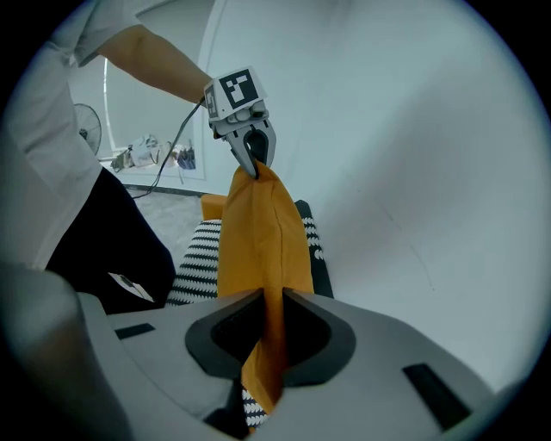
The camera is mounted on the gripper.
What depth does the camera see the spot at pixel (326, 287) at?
433 millimeters
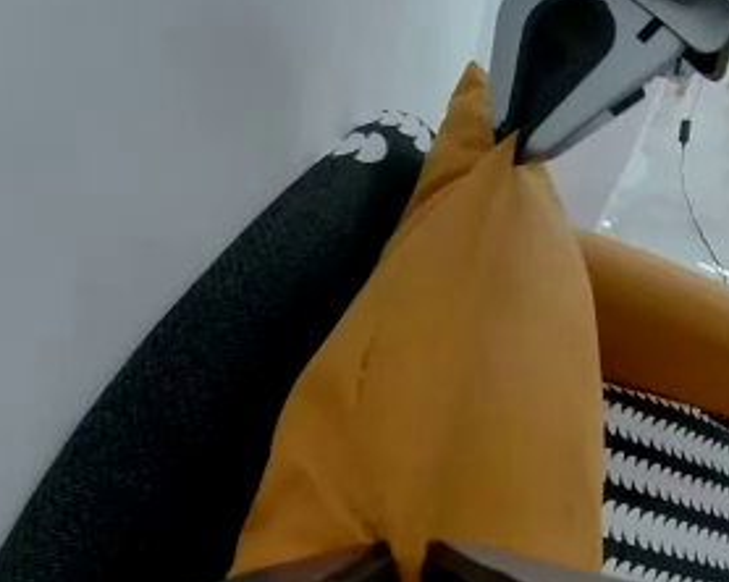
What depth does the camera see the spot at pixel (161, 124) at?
177 millimeters
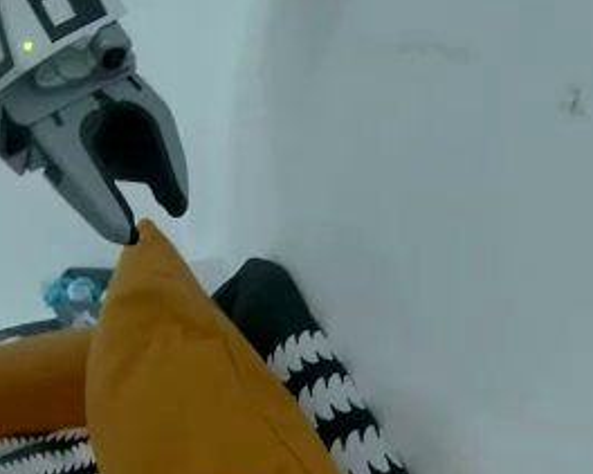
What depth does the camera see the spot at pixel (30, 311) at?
1031 millimeters
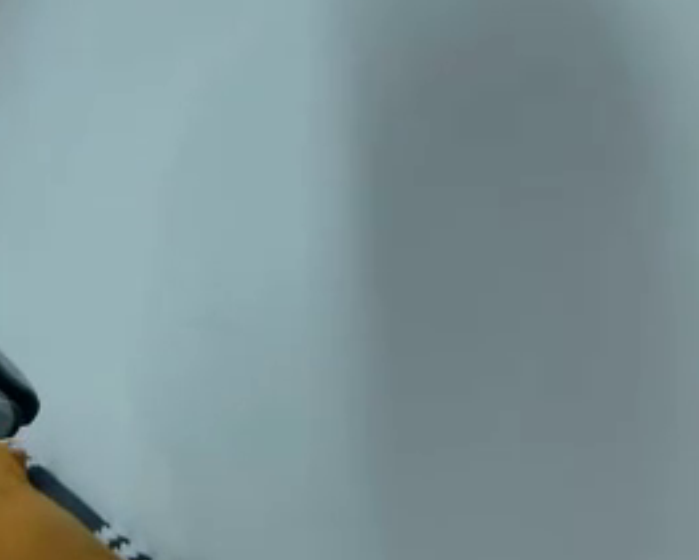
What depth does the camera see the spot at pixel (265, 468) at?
394 millimeters
